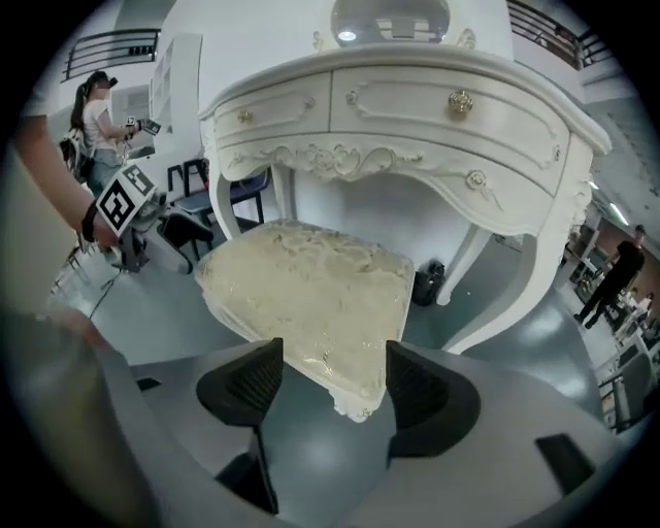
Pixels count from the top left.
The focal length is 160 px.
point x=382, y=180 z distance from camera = 58.5cm.
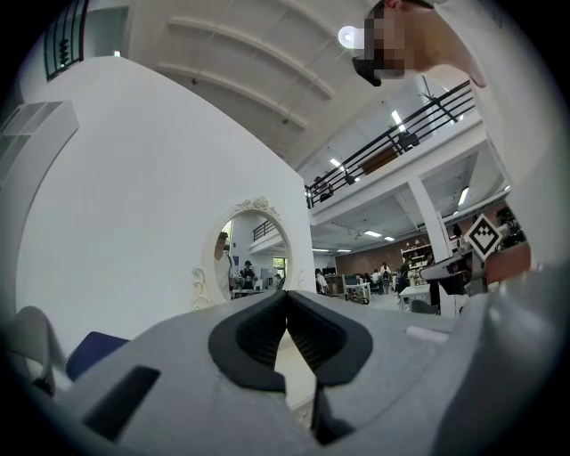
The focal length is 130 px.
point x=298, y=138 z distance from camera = 458.7cm.
